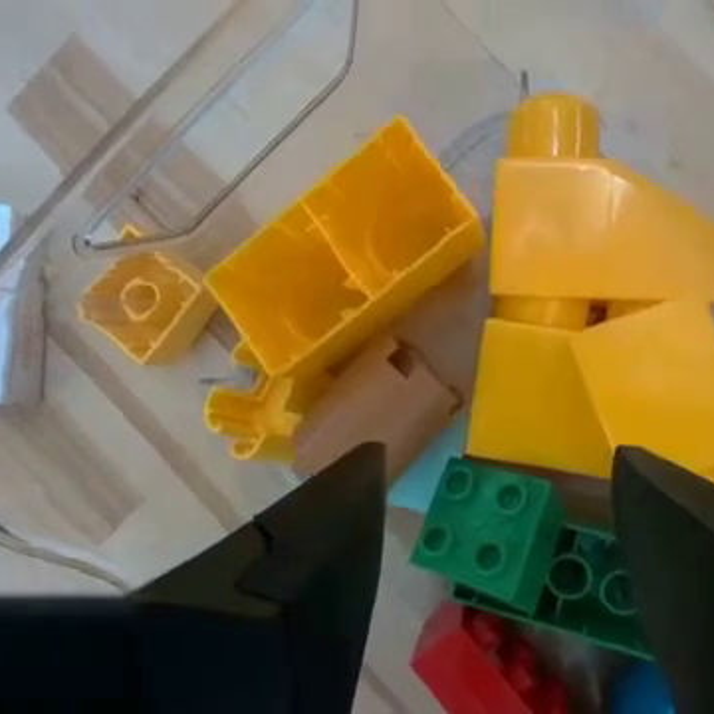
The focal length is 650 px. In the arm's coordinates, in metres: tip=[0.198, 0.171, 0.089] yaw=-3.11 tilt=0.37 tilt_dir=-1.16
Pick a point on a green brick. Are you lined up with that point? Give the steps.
Green brick: pixel (494, 514)
Spot straight below the gripper: (513, 423)
Offset right in the image ~ -0.006 m
Offset up in the image ~ -0.025 m
Image right, in the arm's axes = (cos(yaw), sin(yaw)) = (cos(-3.11), sin(-3.11)) = (-1.000, -0.032)
Image up, in the arm's axes = (-sin(yaw), cos(yaw)) = (0.032, -1.000)
Move = offset right * image right + offset up * image up = -0.006 * (-1.000, -0.032) + (-0.025) * (0.032, -1.000) = (0.005, 0.025) m
Goal = tip + move = (0.198, 0.171) + (0.005, 0.025) = (0.203, 0.196) m
Distance to move = sqrt(0.005**2 + 0.025**2) = 0.025 m
Lined up (within 0.02 m)? 0.025 >= 0.02, so no
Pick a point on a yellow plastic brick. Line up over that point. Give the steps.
Yellow plastic brick: pixel (328, 274)
Spot straight below the gripper: (513, 423)
Offset right in the image ~ -0.052 m
Offset up in the image ~ 0.042 m
Image right, in the arm's axes = (cos(yaw), sin(yaw)) = (cos(-3.11), sin(-3.11)) = (-1.000, -0.032)
Image up, in the arm's axes = (-sin(yaw), cos(yaw)) = (0.032, -1.000)
Move = offset right * image right + offset up * image up = -0.052 * (-1.000, -0.032) + 0.042 * (0.032, -1.000) = (0.053, -0.040) m
Goal = tip + move = (0.198, 0.171) + (0.053, -0.040) = (0.251, 0.131) m
Distance to move = sqrt(0.053**2 + (-0.040)**2) = 0.066 m
Already lined up (within 0.02 m)? 0.066 >= 0.02, so no
